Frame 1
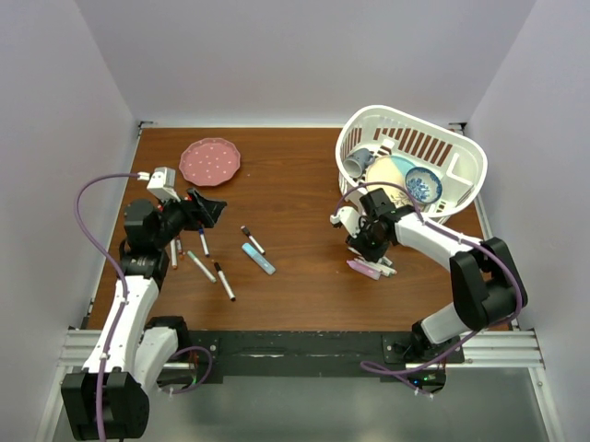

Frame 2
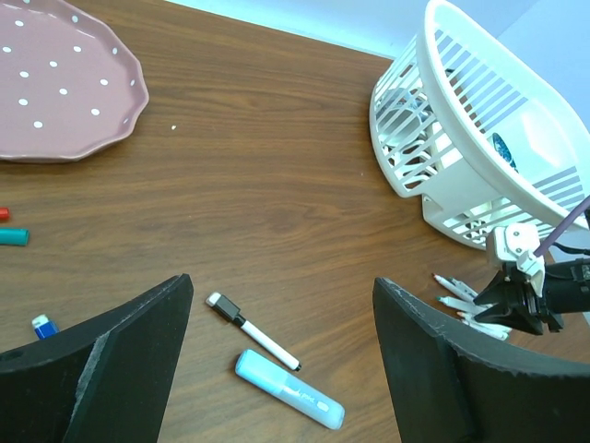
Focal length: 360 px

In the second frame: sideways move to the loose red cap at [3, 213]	left by 22.0 centimeters
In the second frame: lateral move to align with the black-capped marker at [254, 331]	left by 3.5 centimeters
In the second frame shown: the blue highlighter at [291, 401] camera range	32.1 centimeters
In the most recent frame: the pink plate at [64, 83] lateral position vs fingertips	left by 21.8 centimeters
